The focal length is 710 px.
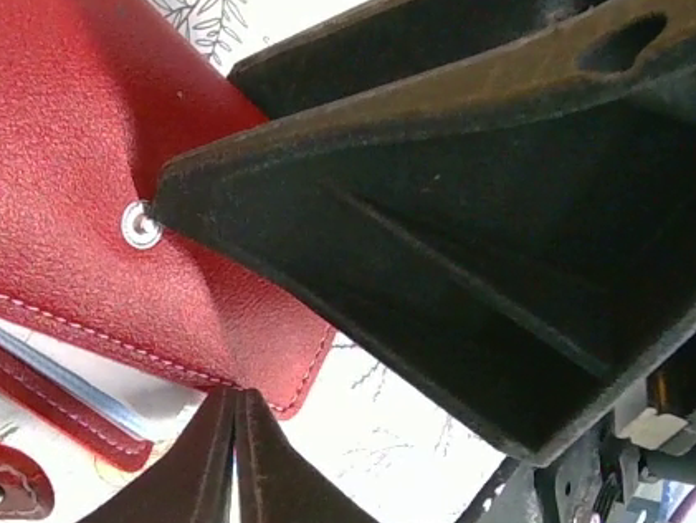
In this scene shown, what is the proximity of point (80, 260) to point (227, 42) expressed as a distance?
0.079m

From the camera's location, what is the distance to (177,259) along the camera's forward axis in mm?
134

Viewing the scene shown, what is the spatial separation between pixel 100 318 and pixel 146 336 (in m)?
0.010

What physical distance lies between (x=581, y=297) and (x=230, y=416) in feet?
0.195

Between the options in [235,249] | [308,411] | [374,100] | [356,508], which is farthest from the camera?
[308,411]

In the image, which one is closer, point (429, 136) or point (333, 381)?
point (429, 136)

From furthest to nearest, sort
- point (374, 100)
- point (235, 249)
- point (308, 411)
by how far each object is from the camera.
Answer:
point (308, 411)
point (235, 249)
point (374, 100)

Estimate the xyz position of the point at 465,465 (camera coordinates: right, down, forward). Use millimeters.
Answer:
(43, 76, 269)

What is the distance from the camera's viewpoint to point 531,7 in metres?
0.134

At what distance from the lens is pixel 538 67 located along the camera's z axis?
0.298 ft

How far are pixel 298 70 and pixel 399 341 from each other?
0.061 metres

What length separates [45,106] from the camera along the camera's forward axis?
114mm

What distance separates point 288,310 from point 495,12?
70 mm

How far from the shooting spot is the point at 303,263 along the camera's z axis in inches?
4.86

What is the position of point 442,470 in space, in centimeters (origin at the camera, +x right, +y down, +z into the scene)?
(3.3, 7.5, 25.7)

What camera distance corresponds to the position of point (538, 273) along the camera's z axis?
110 millimetres

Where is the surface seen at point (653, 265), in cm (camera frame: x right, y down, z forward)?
(4.1, 0.1, 10.2)

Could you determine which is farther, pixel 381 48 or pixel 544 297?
pixel 381 48

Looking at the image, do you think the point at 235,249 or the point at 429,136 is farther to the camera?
the point at 235,249

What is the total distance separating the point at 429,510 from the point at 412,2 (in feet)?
0.580

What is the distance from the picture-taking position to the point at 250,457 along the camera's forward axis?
100 mm

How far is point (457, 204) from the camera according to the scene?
108 millimetres

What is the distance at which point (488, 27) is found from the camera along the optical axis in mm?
137
